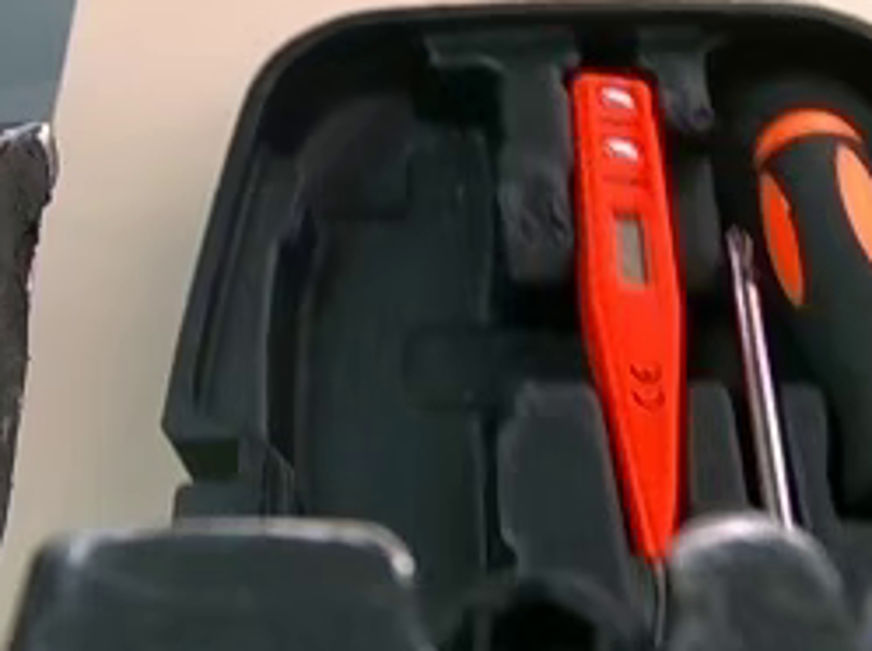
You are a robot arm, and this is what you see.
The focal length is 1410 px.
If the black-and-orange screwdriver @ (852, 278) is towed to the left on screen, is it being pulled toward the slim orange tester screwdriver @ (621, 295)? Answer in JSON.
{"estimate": "yes"}
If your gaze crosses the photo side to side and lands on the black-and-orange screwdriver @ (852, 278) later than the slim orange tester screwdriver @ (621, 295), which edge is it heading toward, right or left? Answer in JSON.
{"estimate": "right"}
